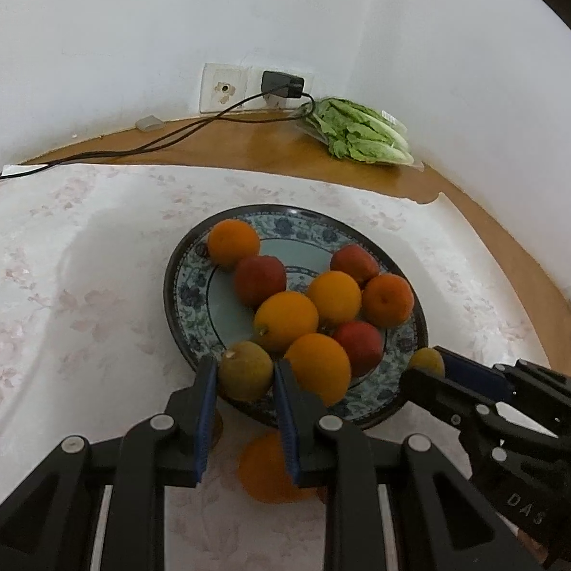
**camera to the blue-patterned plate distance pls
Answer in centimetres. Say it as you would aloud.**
Seventeen centimetres

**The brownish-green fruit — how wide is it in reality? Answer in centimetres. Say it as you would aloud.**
Two centimetres

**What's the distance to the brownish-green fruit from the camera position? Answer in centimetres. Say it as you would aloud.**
Eleven centimetres

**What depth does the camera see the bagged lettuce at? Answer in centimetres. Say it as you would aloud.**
Thirty-nine centimetres

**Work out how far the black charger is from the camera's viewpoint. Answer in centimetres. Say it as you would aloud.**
Thirty-eight centimetres

